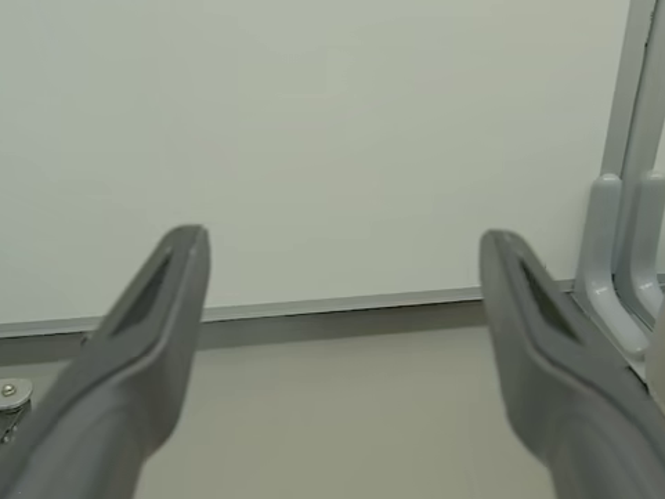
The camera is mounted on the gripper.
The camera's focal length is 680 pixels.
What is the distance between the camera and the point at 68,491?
roughly 0.067 metres
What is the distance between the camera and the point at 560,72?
roughly 0.795 metres
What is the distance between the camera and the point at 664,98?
roughly 0.828 metres
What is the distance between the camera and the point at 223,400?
roughly 0.851 metres
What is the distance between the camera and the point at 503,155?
roughly 0.837 metres
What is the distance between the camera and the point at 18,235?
roughly 0.795 metres
